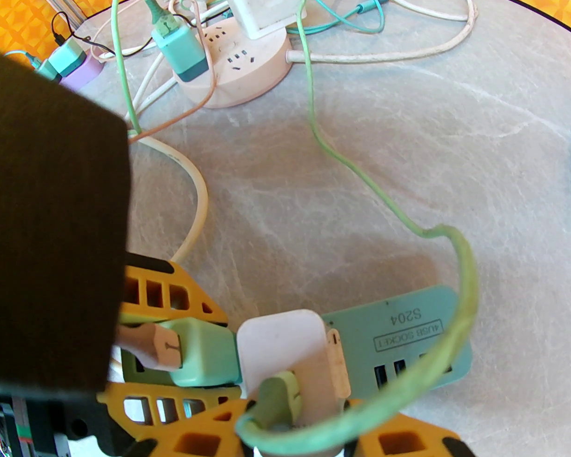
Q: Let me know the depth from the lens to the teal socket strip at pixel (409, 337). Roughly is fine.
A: ~0.13 m
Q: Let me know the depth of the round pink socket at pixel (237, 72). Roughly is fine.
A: ~0.20 m
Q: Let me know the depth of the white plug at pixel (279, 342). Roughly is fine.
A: ~0.09 m
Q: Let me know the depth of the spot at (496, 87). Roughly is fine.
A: ~0.19 m
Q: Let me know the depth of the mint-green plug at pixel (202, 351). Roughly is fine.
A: ~0.10 m
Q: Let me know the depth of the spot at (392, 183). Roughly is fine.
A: ~0.18 m
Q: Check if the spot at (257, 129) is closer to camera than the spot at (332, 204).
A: Nope
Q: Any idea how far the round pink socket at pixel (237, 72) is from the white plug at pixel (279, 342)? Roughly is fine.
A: ~0.19 m
